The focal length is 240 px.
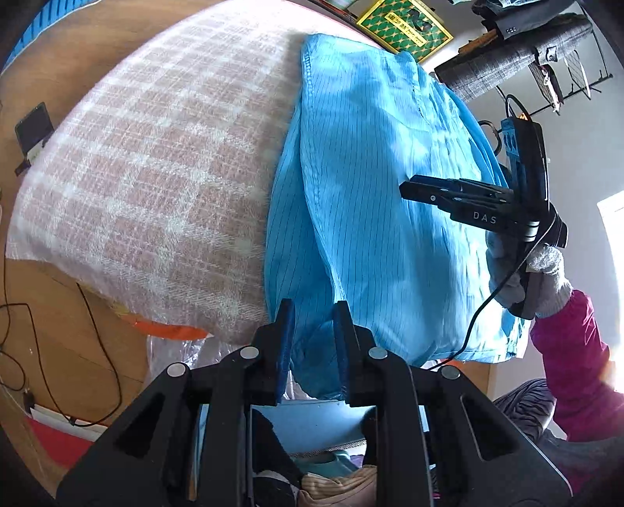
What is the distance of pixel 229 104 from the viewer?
7.36 inches

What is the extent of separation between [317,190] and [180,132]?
0.126 m

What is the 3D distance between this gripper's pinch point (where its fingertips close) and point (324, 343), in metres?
0.040

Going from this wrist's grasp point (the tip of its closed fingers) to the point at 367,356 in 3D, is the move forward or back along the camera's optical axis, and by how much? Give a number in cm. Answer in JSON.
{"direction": "back", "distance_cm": 5.0}

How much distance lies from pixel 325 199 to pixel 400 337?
13.5cm

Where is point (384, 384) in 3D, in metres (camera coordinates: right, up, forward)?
(0.023, -0.043, 0.066)

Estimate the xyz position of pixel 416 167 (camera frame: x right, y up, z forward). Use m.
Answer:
(0.138, 0.107, 0.289)

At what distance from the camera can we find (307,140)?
8.35 inches

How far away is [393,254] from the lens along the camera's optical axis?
20.8 cm

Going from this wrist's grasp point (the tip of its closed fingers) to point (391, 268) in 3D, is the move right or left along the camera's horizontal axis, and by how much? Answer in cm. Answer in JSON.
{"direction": "right", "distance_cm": 6.8}

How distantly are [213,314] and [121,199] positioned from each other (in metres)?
0.103

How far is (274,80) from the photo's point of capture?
0.738ft

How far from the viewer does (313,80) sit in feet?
0.818

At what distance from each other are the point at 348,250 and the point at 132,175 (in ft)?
0.585

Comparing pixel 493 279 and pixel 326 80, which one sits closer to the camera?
pixel 493 279

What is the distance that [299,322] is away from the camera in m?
0.156

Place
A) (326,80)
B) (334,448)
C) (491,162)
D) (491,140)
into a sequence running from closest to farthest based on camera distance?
(326,80) → (334,448) → (491,162) → (491,140)

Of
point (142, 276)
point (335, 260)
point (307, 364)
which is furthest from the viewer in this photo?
point (335, 260)

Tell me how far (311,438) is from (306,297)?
0.492 m

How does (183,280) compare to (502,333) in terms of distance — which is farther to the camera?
(502,333)

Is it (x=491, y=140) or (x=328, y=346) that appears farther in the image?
(x=491, y=140)

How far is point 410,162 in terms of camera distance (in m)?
0.280

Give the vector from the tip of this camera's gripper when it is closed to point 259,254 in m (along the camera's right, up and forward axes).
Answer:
(-0.036, 0.031, 0.033)

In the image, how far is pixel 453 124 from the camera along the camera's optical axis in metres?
0.486

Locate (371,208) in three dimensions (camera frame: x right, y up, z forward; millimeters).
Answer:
(53, 37, 216)

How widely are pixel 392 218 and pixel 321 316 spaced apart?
11.9cm

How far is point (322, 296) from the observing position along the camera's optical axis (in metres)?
0.164
